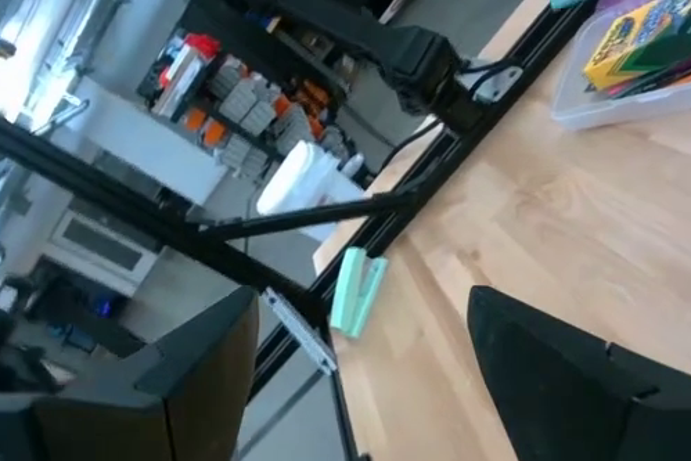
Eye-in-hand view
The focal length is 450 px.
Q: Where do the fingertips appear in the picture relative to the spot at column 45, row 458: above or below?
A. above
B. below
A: A
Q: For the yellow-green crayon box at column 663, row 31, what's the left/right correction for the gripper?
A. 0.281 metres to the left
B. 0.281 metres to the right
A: B
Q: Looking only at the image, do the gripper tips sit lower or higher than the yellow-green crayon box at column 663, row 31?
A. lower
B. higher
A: A
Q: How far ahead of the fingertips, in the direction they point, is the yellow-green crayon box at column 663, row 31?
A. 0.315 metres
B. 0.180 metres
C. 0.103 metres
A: A
